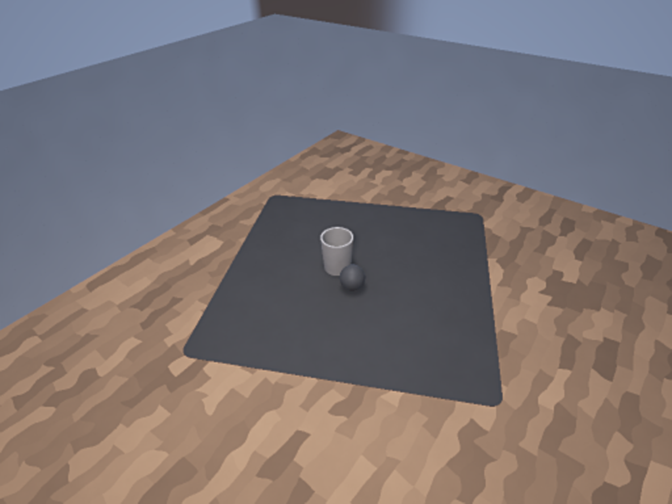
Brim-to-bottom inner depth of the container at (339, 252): 54 mm
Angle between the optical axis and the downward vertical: 50°
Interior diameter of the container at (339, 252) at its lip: 46 mm
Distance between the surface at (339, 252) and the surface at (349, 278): 45 mm
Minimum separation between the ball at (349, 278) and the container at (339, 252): 9 mm
